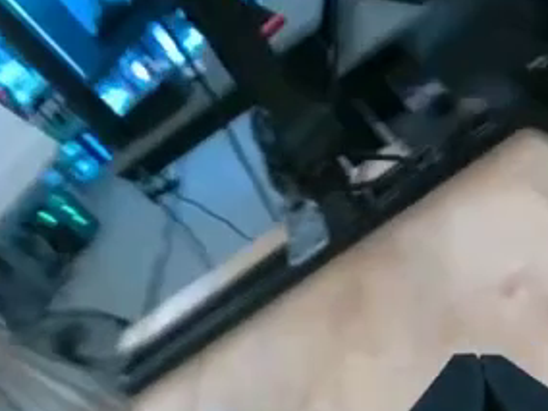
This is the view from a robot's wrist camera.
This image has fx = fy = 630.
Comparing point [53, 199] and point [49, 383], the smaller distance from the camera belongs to point [49, 383].
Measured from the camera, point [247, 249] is 0.866m away.
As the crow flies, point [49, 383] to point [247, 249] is 0.426m.
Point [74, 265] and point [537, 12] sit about 5.216m from each other.
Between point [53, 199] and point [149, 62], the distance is 4.771m.
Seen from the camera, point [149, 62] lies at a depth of 1.189m.
